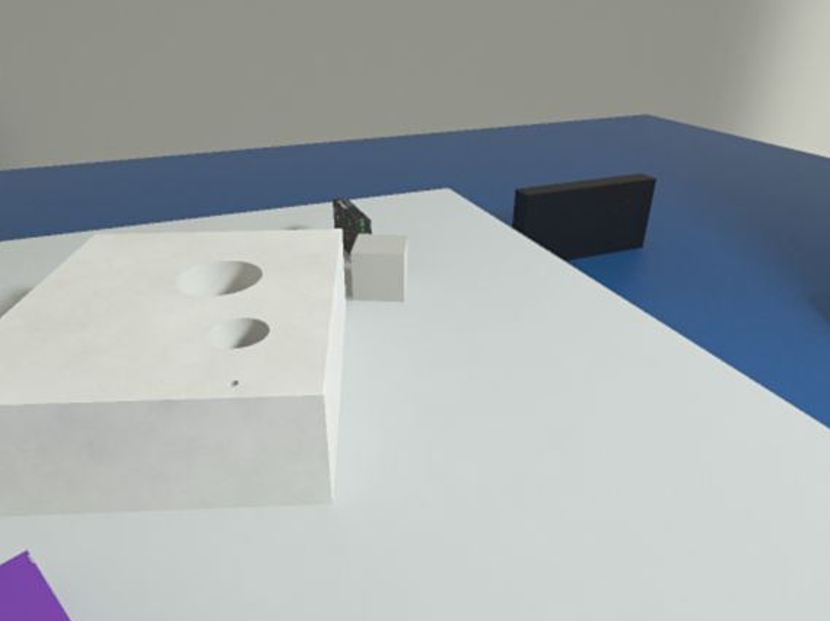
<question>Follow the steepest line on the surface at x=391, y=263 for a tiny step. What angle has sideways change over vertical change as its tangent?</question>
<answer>About 0°.</answer>
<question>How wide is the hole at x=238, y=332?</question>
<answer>About 3 centimeters.</answer>
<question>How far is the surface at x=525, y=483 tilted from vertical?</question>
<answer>About 90°.</answer>
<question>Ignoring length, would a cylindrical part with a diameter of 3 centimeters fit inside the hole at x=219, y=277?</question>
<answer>Yep.</answer>
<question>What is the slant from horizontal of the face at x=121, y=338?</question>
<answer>About 0°.</answer>
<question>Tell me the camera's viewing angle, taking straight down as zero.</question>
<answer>About 62°.</answer>
